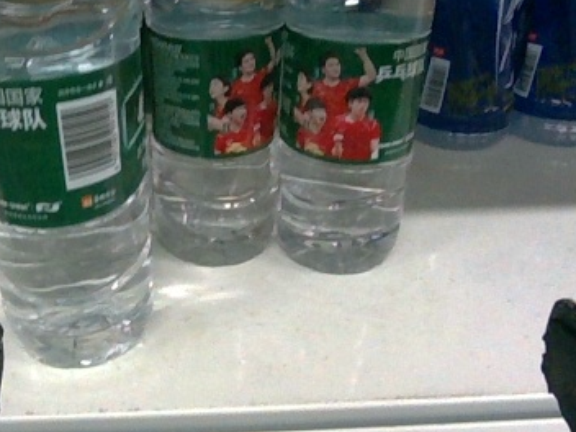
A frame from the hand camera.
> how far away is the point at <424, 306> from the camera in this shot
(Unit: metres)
0.306 m.
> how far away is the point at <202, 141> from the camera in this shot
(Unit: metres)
0.280 m.
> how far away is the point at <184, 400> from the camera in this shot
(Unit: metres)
0.248 m.
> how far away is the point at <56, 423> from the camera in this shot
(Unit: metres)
0.236 m.
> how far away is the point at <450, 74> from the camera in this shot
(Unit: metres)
0.428 m.
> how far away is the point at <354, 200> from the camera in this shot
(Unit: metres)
0.299 m.
